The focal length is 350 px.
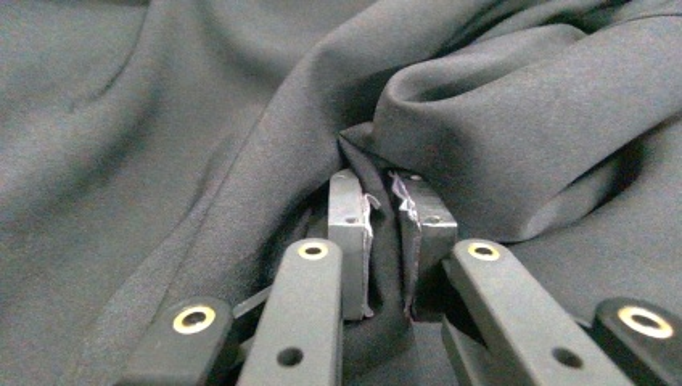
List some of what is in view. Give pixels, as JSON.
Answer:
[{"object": "black garment", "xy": [497, 121]}]

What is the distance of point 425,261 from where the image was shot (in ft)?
0.27

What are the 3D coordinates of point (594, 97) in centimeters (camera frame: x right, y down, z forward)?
(6.7, -2.5, 9.1)

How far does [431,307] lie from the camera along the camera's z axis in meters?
0.09

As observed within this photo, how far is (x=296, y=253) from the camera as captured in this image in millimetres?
75

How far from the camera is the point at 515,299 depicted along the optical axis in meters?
0.06

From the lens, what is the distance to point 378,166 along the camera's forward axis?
11.5 cm

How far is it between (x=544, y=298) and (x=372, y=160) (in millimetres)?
66

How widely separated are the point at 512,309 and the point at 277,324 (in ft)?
0.13

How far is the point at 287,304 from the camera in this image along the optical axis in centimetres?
6.0

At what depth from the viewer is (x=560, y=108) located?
0.09m

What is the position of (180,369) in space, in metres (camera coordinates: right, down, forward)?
(-0.023, 0.025, 0.049)

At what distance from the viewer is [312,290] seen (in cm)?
6.4
